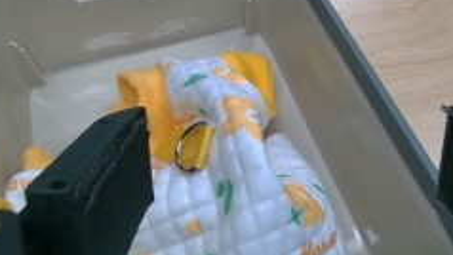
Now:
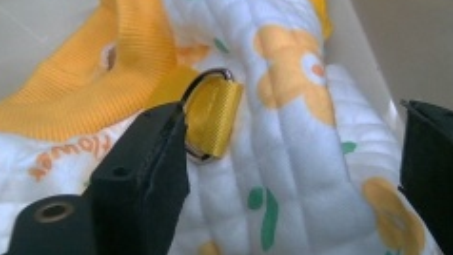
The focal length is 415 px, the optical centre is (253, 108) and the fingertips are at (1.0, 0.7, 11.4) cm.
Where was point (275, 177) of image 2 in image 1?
[231, 170]
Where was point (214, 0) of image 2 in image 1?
[198, 86]
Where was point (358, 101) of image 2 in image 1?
[293, 154]
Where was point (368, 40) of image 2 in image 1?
[305, 121]
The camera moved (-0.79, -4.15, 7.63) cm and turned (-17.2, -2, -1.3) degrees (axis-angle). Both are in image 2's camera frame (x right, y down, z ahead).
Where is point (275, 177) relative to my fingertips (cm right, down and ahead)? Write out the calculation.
Match in image 1: (231, 170)
Lens distortion: small
With the camera's turn undone = (231, 170) rotated by (17.2, 2, 1.3) degrees = (246, 44)
Shift in y = 44 - 177 = -133 px
Pixels from centre = 44 - 108 = -64 px
Depth = (focal length · move down - pixels from centre · move ahead) / shift = (415 · (-4.15) - (-64) · 7.63) / (-133) = (-1722.25 - (-488.32)) / (-133) = -1233.93 / (-133) = 9.3 cm
Right of the camera = (x - centre x) · depth / focal length = (275 - 253) · 9.3 / 415 = 0.5 cm
Down from the camera = (y - centre y) · depth / focal length = (177 - 108) · 9.3 / 415 = 1.5 cm
Offset = (right, down, depth) - fingertips = (0.5, 1.5, 9.3) - (1.0, 0.7, 11.4) = (-0.5, 0.8, -2.1) cm
Between the fingers? yes
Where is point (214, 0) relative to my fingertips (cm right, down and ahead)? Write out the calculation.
Match in image 1: (198, 86)
Lens distortion: small
With the camera's turn undone = (198, 86) rotated by (17.2, 2, 1.3) degrees = (212, -46)
Shift in y = -46 - 0 = -46 px
Pixels from centre = -46 - 108 = -154 px
Depth = (focal length · move down - pixels from centre · move ahead) / shift = (415 · (-4.15) - (-154) · 7.63) / (-46) = (-1722.25 - (-1175.02)) / (-46) = -547.23 / (-46) = 11.9 cm
Right of the camera = (x - centre x) · depth / focal length = (214 - 253) · 11.9 / 415 = -1.1 cm
Down from the camera = (y - centre y) · depth / focal length = (0 - 108) · 11.9 / 415 = -3.1 cm
Offset = (right, down, depth) - fingertips = (-1.1, -3.1, 11.9) - (1.0, 0.7, 11.4) = (-2.1, -3.8, 0.5) cm
Between the fingers? no
